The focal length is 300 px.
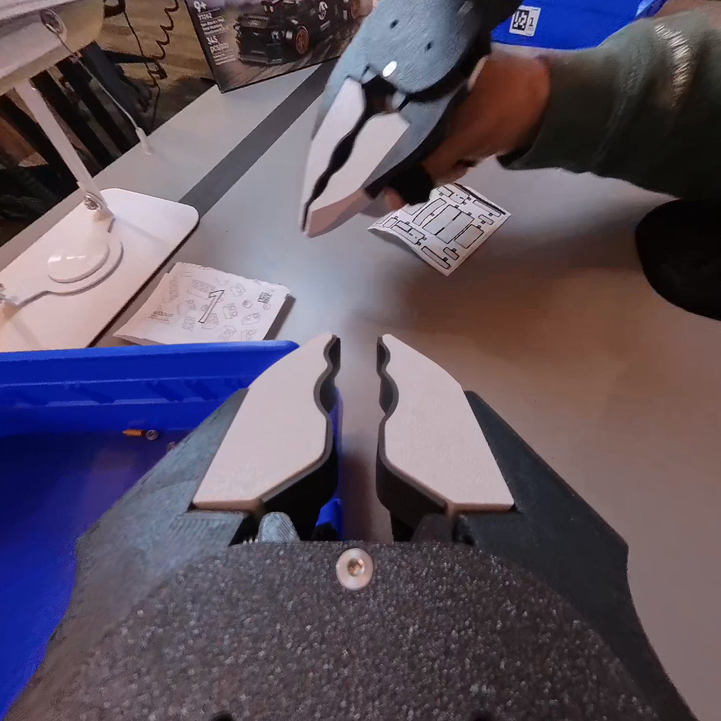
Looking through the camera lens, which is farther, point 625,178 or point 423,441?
point 625,178

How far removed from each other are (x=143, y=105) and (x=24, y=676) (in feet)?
9.210

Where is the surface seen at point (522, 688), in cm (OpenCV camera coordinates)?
(2.1, 4.1, 3.8)

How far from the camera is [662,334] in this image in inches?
9.52

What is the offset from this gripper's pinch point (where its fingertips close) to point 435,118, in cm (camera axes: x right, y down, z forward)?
(4.1, -11.9, 1.7)

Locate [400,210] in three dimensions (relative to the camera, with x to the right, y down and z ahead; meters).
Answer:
(0.042, -0.158, 0.319)

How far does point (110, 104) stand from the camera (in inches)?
77.60

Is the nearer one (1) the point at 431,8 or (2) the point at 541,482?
(2) the point at 541,482

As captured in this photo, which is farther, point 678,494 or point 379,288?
point 379,288

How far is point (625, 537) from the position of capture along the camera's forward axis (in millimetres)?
185

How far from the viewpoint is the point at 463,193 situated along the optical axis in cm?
32.6

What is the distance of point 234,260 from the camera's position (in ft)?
1.039

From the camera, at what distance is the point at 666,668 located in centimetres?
15.9

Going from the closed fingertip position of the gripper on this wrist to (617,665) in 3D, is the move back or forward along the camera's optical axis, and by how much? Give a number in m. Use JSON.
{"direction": "back", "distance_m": 0.103}

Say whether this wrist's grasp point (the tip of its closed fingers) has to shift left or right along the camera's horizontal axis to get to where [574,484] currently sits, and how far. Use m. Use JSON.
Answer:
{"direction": "right", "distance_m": 0.143}

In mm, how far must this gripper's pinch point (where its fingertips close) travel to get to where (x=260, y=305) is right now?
172

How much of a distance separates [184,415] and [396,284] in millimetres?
206

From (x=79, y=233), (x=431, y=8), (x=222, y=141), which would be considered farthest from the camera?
(x=222, y=141)

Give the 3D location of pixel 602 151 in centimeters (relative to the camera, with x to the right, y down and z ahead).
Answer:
(17.3, -14.9, 21.6)

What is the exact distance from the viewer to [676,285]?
0.245 metres

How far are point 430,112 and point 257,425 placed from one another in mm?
183

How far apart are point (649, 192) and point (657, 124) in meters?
0.149

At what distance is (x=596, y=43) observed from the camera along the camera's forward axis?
0.437 m

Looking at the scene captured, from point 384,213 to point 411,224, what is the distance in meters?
0.092

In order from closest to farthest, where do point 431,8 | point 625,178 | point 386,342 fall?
point 386,342
point 431,8
point 625,178

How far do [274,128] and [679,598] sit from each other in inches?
23.79

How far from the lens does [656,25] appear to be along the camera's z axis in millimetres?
188
